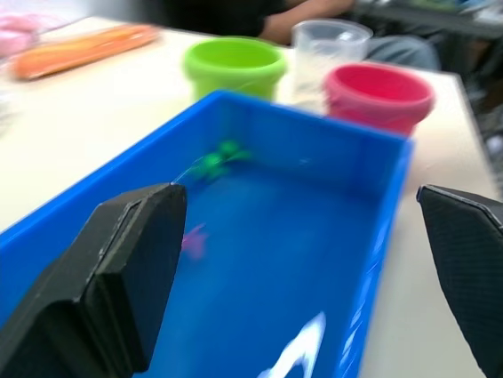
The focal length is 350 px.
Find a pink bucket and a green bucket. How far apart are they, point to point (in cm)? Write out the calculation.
Pink bucket: at (405, 93), depth ≈ 39.8 cm
Green bucket: at (214, 55), depth ≈ 41.7 cm
Difference in the image plane ≈ 22.7 cm
Depth difference = 41.7 - 39.8 = 1.9 cm
Distance = √(difference in the image plane² + depth difference²) = √(22.7² + 1.9²) = 22.8 cm
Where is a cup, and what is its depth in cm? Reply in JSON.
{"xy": [326, 44], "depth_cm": 42.9}
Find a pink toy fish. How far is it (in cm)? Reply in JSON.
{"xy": [194, 239], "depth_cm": 27.8}
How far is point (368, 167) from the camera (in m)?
0.311
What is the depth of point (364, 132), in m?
0.302
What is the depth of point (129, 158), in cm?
24.2
